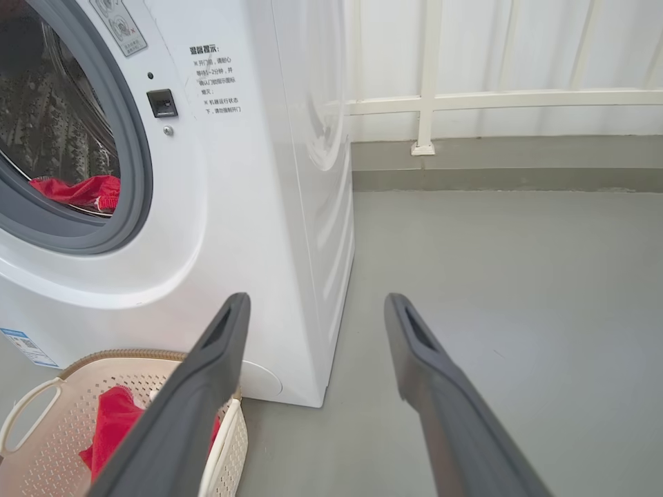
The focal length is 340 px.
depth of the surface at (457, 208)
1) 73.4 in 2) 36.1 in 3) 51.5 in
2)
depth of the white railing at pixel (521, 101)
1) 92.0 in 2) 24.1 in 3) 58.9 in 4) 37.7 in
4)
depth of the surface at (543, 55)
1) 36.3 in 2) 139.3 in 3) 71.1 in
1)
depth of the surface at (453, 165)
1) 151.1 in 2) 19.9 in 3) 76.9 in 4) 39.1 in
4)
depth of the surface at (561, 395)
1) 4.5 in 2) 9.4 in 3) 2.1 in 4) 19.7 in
4)
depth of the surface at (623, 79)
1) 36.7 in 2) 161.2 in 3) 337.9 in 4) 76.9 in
1)
